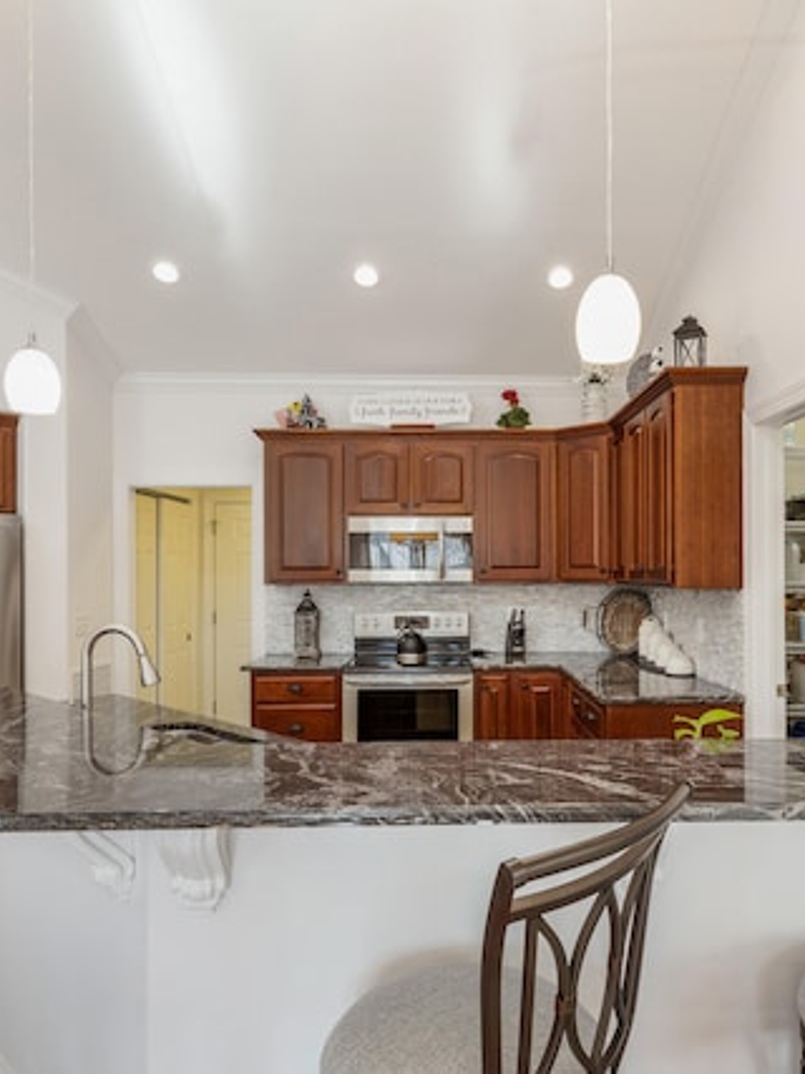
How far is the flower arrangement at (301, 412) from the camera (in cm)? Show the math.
Edge pixels: (274, 417), (326, 417)
Physical size ≈ 33.9 cm
Size in pixels = 326 - 274 = 52 px
Focal length ≈ 710 px
Depth = focal length · physical size / size in pixels = 710 · 33.9 / 52 = 462.9 cm
